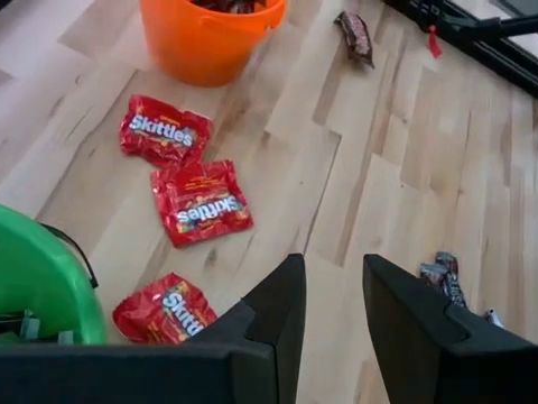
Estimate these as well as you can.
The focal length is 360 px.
- How broad is the red candy packet @ (166, 132)?
- 7.7 cm
- How far from the orange bucket @ (203, 40) is the red candy packet @ (166, 132)?
- 9.1 cm
